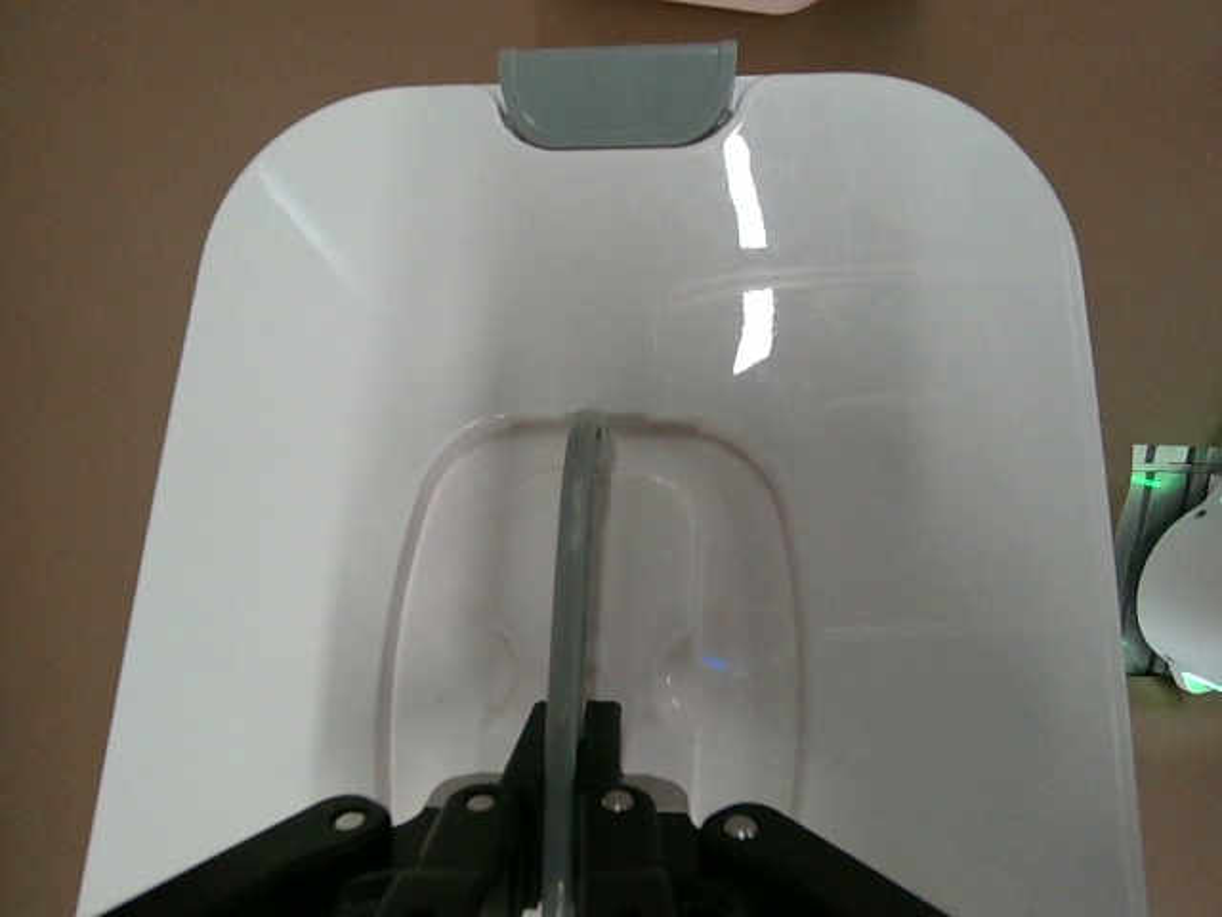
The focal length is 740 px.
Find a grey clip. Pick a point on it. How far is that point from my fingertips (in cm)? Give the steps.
Where the fingertips would meet: pixel (570, 746), depth ≈ 16.4 cm
Grey clip: pixel (652, 94), depth ≈ 20.5 cm
Forward = object depth - fingertip depth = 20.5 - 16.4 = 4.1 cm
Right of the fingertips ≈ 2.0 cm
Down from the fingertips ≈ -16.6 cm
Straight-line distance = √(forward² + right² + down²) = √(4.1² + 2.0² + (-16.6)²) = 17.2 cm
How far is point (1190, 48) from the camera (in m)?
0.426
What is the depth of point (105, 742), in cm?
41.7
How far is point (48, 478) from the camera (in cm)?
38.1
